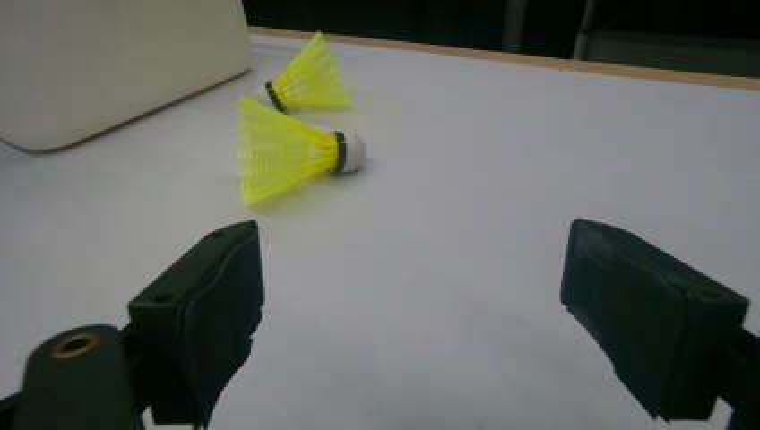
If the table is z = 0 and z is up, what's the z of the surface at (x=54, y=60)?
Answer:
approx. 6.4cm
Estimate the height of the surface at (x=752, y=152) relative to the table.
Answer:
approx. 0.0cm
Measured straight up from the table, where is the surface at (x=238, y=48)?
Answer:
approx. 2.9cm
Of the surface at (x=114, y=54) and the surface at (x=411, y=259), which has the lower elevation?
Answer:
the surface at (x=411, y=259)
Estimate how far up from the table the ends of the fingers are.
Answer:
approx. 6.5cm
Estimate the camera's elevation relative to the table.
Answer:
approx. 14.0cm
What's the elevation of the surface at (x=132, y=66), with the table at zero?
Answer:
approx. 4.5cm
